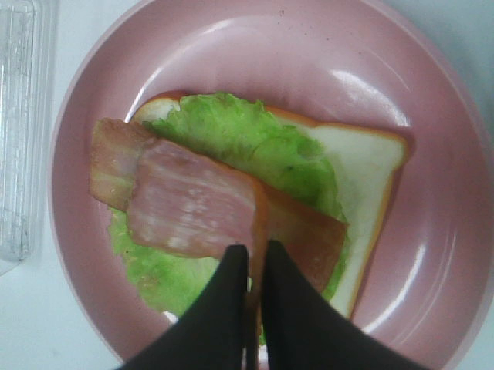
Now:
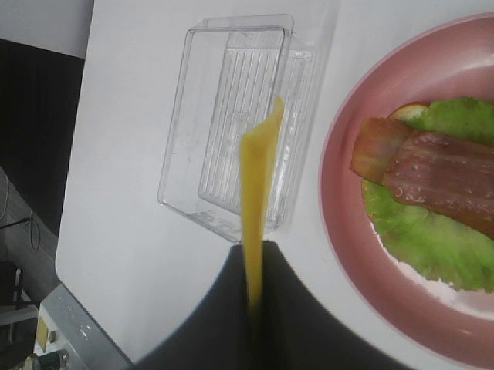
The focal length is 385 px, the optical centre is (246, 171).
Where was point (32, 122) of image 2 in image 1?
out of view
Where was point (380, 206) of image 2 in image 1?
[132, 242]
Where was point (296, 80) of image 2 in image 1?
[18, 46]
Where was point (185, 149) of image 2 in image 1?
out of view
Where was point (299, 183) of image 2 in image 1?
[43, 198]
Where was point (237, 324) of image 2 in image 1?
on the gripper
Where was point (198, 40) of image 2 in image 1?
out of view
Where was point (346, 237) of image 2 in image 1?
[101, 278]
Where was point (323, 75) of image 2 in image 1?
[54, 41]
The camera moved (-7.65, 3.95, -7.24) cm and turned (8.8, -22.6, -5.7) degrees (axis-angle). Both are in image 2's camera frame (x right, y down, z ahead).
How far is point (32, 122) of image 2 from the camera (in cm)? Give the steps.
Same point in image 1: out of view, so can't triangulate
Depth by eye: about 100.6 cm
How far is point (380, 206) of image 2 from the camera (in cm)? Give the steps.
Same point in image 1: (132, 242)
Lens distortion: small
Without the rotation = (132, 242) rotated by (-8.8, 22.6, 5.7) degrees = (276, 298)
Parallax in x = 276 - 380 = -104 px
Pixels from centre = 276 - 246 = 30 px
Depth = (focal length * move right - pixels from centre * move ahead) / parallax = (385 * (-7.65) - 30 * (-7.24)) / (-104) = (-2945.25 - (-217.2)) / (-104) = -2728.05 / (-104) = 26.2 cm
